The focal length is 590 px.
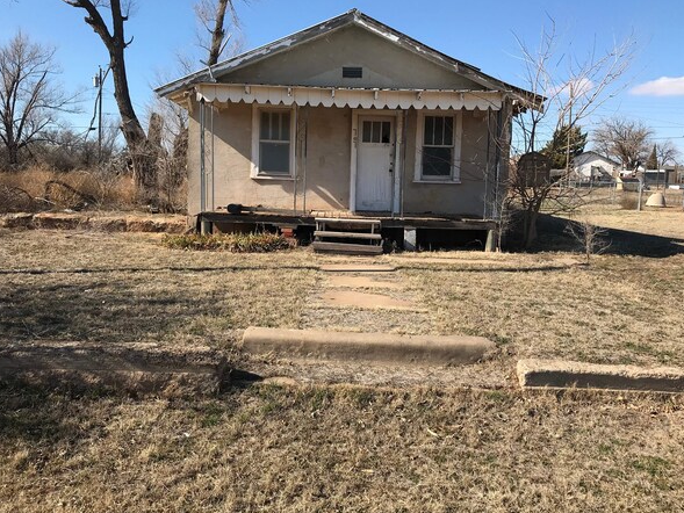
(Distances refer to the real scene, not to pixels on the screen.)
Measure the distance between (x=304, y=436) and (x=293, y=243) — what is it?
7.61 m

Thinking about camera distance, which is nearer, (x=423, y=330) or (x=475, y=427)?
(x=475, y=427)

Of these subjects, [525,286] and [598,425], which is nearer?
[598,425]

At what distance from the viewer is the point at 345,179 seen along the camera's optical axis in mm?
12184

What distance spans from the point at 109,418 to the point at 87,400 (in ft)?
0.92

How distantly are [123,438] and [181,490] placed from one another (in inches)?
27.0

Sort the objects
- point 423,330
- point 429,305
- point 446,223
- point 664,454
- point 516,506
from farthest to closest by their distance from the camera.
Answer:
point 446,223 → point 429,305 → point 423,330 → point 664,454 → point 516,506

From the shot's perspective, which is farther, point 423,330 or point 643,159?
point 643,159

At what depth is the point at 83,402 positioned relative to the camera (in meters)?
3.68

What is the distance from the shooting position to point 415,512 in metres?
2.70

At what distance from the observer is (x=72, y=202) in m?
14.8

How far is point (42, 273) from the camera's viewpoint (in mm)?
7435

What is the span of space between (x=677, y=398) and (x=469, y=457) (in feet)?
6.01

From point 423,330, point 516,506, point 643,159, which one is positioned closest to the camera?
point 516,506

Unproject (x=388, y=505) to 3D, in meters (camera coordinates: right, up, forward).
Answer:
(0.22, -1.17, 2.75)

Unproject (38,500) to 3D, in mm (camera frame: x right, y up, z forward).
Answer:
(-1387, -1119, 2712)

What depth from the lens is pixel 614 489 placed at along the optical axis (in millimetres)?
2931

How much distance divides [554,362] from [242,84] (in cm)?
855

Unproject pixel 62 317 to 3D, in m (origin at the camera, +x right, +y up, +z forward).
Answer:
(-2.52, -0.55, 5.33)

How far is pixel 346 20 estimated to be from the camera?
11.5 meters

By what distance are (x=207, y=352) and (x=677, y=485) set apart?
2872 millimetres

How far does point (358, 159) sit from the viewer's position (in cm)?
1215

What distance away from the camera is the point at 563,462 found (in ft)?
10.5
